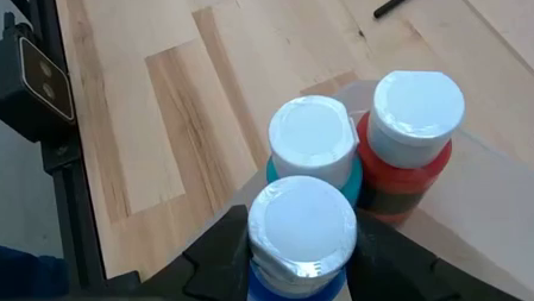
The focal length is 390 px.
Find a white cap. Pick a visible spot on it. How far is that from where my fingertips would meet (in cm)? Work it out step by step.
Where the fingertips would meet: at (300, 223), depth ≈ 10.9 cm
White cap: at (313, 133), depth ≈ 11.2 cm
Forward = object depth - fingertip depth = 11.2 - 10.9 = 0.3 cm
Right of the fingertips ≈ 0.4 cm
Down from the fingertips ≈ -2.5 cm
Straight-line distance = √(forward² + right² + down²) = √(0.3² + 0.4² + (-2.5)²) = 2.5 cm
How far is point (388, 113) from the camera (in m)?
0.12
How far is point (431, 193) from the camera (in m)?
0.21
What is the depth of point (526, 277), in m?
0.18
